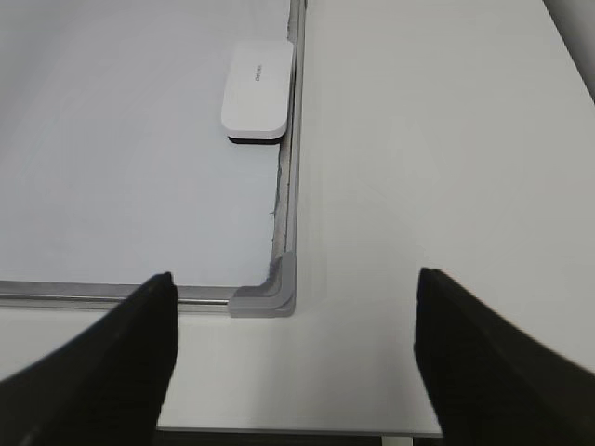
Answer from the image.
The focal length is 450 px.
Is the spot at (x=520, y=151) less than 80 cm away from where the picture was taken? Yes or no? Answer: Yes.
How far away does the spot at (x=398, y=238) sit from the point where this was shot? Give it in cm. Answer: 37
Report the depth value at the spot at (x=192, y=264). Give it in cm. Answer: 36
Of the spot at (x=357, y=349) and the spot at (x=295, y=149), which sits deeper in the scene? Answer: spot at (x=295, y=149)
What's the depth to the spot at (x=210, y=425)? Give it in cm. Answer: 30
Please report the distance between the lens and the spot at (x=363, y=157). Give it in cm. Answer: 42
